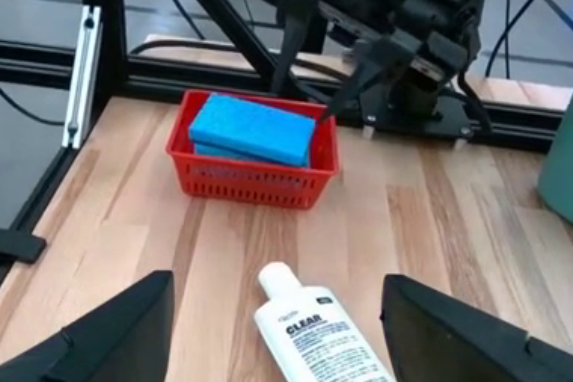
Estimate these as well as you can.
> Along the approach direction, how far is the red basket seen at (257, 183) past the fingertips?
33.4cm
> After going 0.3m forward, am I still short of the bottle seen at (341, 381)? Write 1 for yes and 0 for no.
0
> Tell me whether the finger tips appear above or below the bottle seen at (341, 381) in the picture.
above
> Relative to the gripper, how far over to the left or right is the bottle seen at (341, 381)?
right 5.8cm
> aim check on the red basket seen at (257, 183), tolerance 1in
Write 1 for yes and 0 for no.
0
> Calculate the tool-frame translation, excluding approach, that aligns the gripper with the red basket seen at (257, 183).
right 1.1cm / down 8.0cm
